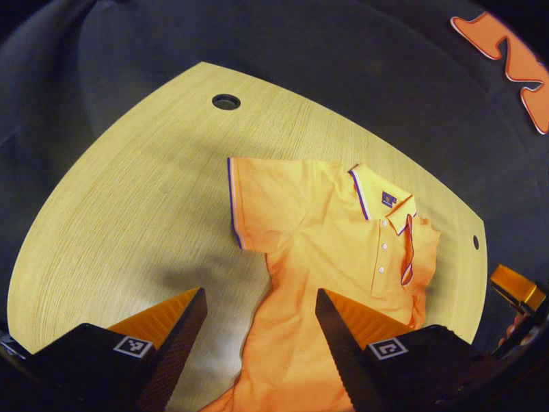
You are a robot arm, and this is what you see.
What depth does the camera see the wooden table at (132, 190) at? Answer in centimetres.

Approx. 23.8 centimetres.

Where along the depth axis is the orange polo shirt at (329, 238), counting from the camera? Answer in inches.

Approx. 12.0 inches.

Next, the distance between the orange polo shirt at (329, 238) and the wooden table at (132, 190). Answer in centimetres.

Approx. 28.0 centimetres.

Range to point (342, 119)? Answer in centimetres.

Approx. 48.1 centimetres.

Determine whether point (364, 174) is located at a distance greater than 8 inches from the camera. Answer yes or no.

Yes.

